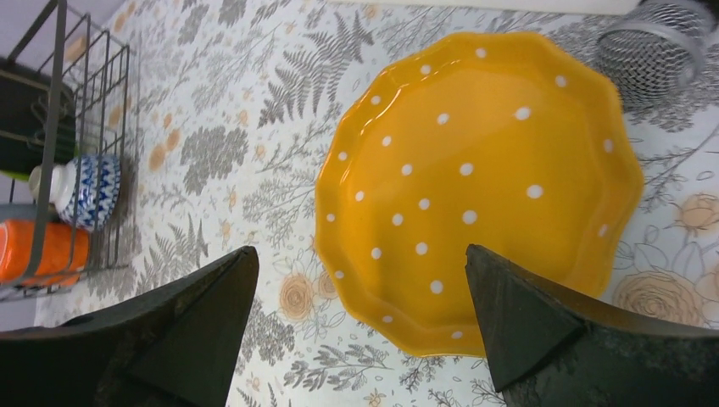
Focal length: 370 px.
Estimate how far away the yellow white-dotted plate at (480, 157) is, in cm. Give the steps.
Physical size ≈ 18.7 cm
Opposite edges: (325, 266), (620, 117)
Size in the image = √((620 − 325)² + (266 − 117)²) = 330 px
Depth = focal length × physical size ÷ size in the image = 370 × 18.7 ÷ 330 = 21.0 cm
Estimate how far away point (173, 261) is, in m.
0.445
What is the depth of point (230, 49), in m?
0.462
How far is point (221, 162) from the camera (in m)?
0.429
